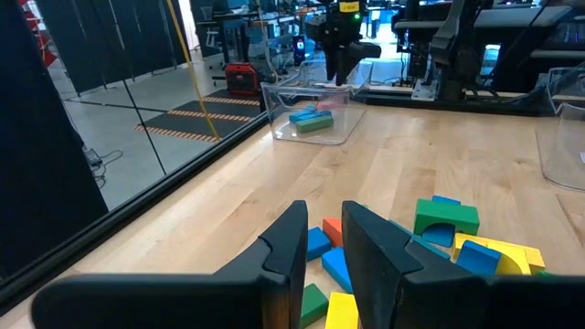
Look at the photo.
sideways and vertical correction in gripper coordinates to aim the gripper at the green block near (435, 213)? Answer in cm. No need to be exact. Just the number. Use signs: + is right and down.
(+14, +10)
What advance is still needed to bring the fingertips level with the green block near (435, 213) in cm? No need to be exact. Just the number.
18
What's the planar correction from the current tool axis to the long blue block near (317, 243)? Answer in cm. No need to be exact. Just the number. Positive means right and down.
(+1, +12)
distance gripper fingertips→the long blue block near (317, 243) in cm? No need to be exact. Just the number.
20
